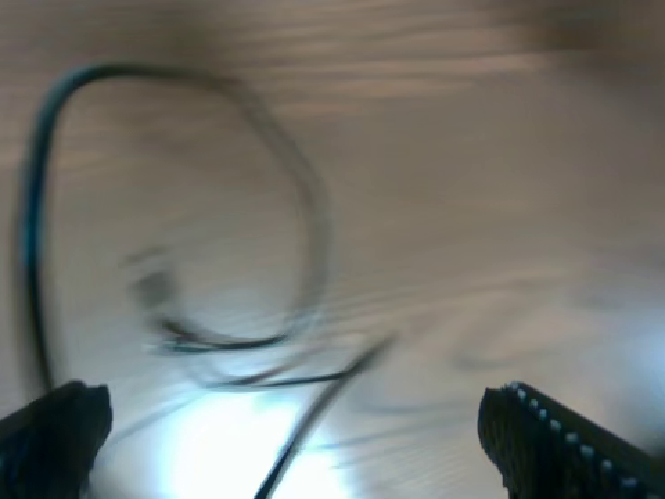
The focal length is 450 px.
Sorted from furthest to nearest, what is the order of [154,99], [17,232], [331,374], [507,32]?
[507,32]
[331,374]
[154,99]
[17,232]

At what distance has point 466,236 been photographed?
15.43 inches

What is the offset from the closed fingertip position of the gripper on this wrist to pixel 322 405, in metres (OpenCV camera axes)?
(0.000, 0.086, 0.251)

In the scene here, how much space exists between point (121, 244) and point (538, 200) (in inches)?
13.88

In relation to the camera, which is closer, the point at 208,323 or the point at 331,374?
the point at 208,323

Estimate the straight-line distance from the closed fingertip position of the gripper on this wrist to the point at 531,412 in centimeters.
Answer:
4.6

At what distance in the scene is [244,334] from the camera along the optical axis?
329 mm

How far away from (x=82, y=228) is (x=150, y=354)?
99 millimetres

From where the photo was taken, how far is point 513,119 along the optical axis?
41.2 cm

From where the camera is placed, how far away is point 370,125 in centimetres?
36.8

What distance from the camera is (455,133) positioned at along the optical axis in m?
0.393

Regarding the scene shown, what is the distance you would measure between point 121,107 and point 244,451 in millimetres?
264

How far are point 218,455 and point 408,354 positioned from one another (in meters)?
0.165

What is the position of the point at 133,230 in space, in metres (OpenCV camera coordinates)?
(-0.141, -0.013, 0.308)

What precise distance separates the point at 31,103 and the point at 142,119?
0.239ft

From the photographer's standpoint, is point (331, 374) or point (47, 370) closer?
point (47, 370)

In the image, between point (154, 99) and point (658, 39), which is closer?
point (154, 99)

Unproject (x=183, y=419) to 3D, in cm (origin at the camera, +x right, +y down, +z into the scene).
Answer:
(-10.7, 12.1, 31.3)

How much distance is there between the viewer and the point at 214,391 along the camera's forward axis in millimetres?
321

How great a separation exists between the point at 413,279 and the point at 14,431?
331 mm

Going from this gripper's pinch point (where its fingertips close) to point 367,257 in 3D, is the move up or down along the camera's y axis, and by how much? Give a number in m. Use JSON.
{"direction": "up", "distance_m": 0.028}

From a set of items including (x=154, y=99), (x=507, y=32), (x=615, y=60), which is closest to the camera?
(x=154, y=99)

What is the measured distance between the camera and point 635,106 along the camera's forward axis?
45.8 cm

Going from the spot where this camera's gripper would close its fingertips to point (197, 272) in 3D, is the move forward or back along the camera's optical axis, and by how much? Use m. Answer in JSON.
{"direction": "forward", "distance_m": 0.226}

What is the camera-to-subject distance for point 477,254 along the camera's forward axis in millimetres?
395

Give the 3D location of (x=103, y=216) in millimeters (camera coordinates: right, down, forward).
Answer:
(-160, -23, 302)

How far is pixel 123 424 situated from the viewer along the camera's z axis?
30.0cm
